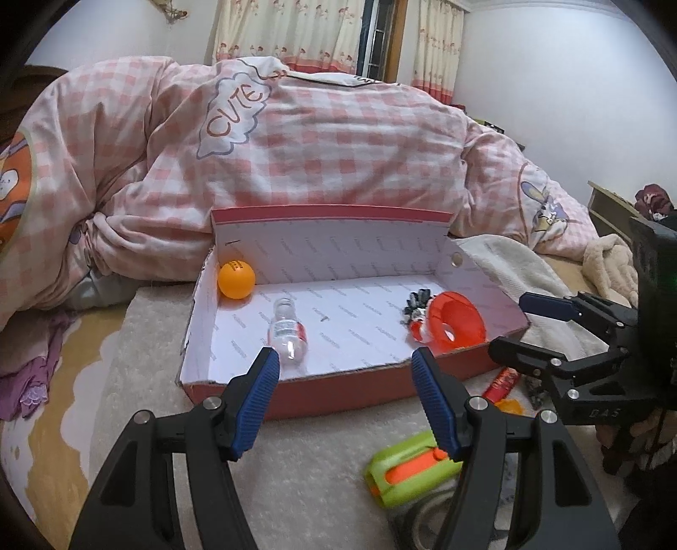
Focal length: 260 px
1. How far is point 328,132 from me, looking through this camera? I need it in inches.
9.8 inches.
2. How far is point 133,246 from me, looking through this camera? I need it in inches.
7.8 inches.
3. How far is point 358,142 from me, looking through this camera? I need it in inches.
10.2 inches.
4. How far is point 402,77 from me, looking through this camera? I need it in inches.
80.1 inches.
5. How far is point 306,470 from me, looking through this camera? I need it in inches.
5.2 inches.
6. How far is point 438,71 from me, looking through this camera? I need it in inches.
76.1 inches.
